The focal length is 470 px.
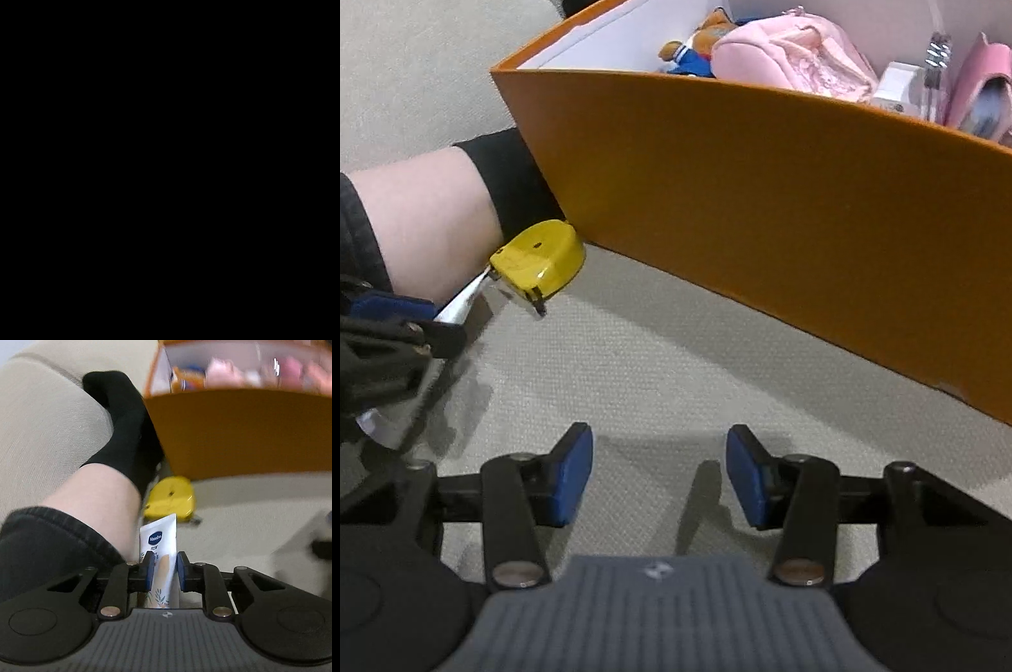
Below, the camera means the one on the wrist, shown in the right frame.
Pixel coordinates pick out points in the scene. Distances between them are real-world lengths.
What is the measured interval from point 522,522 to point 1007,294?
0.141 meters

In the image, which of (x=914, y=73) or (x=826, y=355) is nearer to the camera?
(x=826, y=355)

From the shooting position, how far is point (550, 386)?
237 mm

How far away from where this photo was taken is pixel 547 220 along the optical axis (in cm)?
31.3

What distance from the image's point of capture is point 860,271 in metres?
0.161

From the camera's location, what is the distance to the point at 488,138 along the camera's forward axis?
29.2 cm

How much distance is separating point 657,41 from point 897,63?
164 millimetres

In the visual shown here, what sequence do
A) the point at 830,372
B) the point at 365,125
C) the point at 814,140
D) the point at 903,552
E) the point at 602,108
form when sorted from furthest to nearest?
the point at 365,125, the point at 830,372, the point at 602,108, the point at 814,140, the point at 903,552

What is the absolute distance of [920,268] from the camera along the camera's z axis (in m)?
0.139

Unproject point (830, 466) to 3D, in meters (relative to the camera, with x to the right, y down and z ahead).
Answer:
(0.033, 0.028, 0.097)

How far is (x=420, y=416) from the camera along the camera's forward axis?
0.801ft

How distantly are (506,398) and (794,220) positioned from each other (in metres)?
0.167

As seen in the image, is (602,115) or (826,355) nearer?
(602,115)

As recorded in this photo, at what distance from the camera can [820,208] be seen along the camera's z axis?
149mm

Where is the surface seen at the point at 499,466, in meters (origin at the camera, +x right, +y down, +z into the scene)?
(-0.037, 0.028, 0.094)

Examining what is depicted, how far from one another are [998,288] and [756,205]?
8.9 centimetres

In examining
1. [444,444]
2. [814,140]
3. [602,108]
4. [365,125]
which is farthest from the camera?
[365,125]

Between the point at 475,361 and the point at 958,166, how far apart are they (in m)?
0.250

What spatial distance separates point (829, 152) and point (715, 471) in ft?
0.424

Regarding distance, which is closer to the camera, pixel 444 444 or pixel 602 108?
pixel 602 108

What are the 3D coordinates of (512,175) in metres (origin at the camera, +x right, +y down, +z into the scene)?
(-0.104, -0.102, 0.285)

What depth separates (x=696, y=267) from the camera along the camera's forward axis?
0.764 ft

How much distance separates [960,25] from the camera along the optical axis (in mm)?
215
